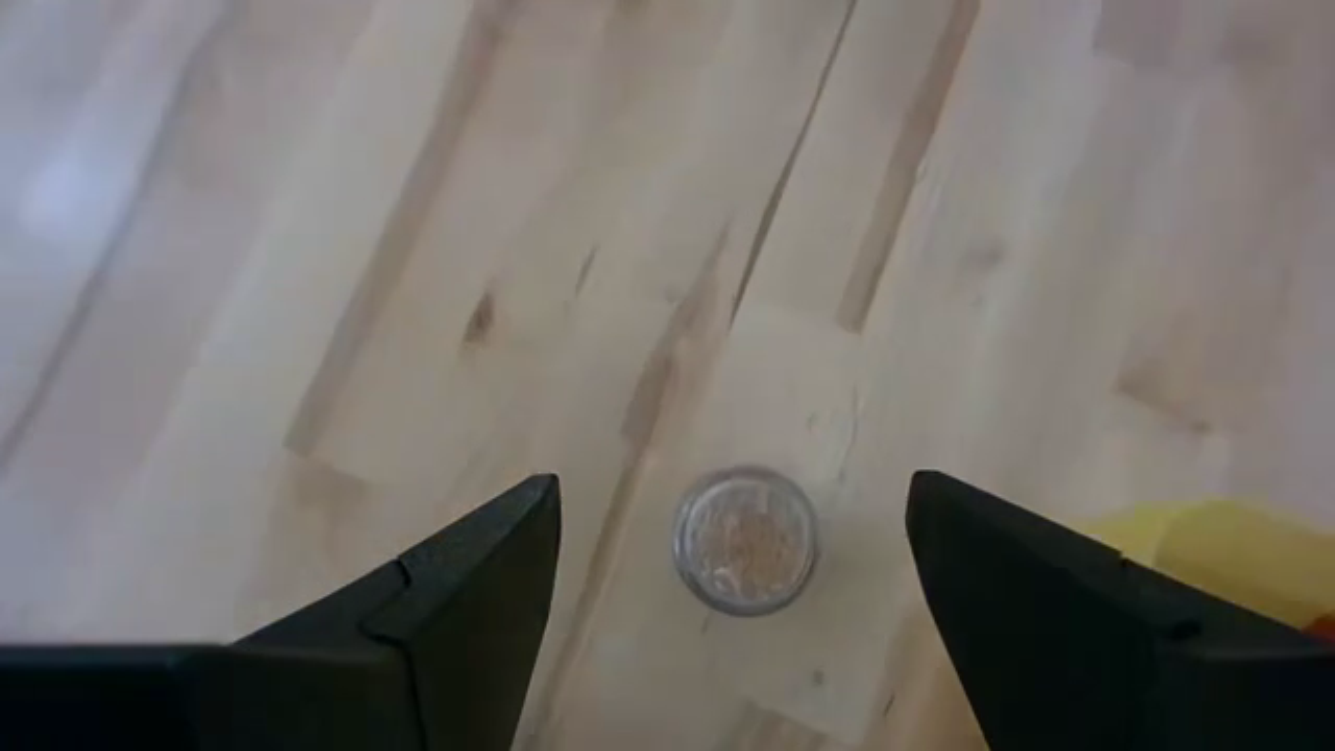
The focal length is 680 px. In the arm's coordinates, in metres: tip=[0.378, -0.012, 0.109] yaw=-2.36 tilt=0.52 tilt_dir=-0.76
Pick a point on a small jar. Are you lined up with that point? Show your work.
Small jar: at (747, 541)
Spot straight below the gripper: (717, 499)
Gap right in the image ≈ 0.007 m
Gap up in the image ≈ -0.010 m
Image right, in the arm's axes = (cos(yaw), sin(yaw)) = (cos(-2.36), sin(-2.36)) = (-0.710, -0.704)
Image up, in the arm's axes = (-sin(yaw), cos(yaw)) = (0.704, -0.710)
Move = gap right · image right + gap up · image up = 0.007 · (-0.710, -0.704) + (-0.010) · (0.704, -0.710) = (-0.012, 0.002) m
Goal = tip + move = (0.378, -0.012) + (-0.012, 0.002) = (0.366, -0.010) m
Length of the move = √((-0.012)² + 0.002²) = 0.012 m
Lined up (within 0.02 m)? 0.012 < 0.02, so yes
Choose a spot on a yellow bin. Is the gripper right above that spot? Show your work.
Yellow bin: at (1252, 547)
Spot straight below the gripper: (717, 499)
Gap right in the image ≈ 0.129 m
Gap up in the image ≈ -0.012 m
Image right, in the arm's axes = (cos(yaw), sin(yaw)) = (cos(-2.36), sin(-2.36)) = (-0.710, -0.704)
Image up, in the arm's axes = (-sin(yaw), cos(yaw)) = (0.704, -0.710)
Move = gap right · image right + gap up · image up = 0.129 · (-0.710, -0.704) + (-0.012) · (0.704, -0.710) = (-0.100, -0.082) m
Goal = tip + move = (0.378, -0.012) + (-0.100, -0.082) = (0.278, -0.094) m
Length of the move = √((-0.100)² + (-0.082)²) = 0.129 m
Lined up (within 0.02 m)? 0.129 ≥ 0.02, so no
